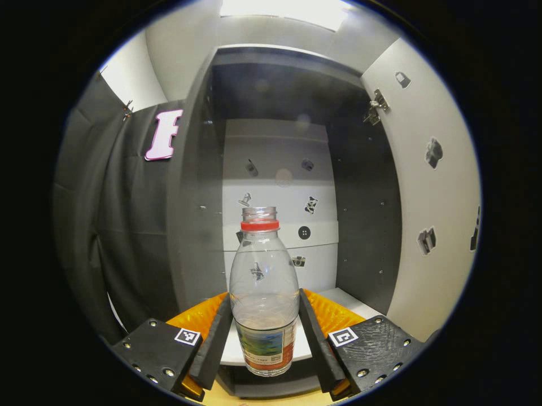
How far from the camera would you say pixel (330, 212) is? about 21.4 in
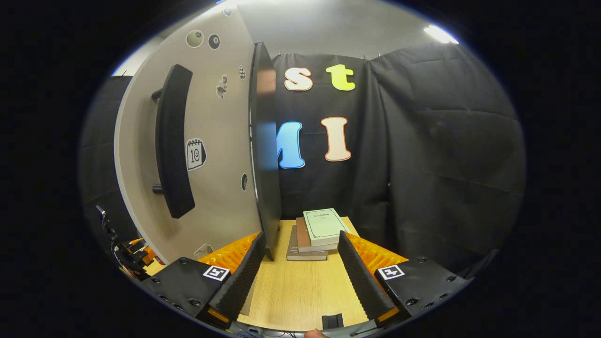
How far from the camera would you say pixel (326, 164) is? about 32.8 in
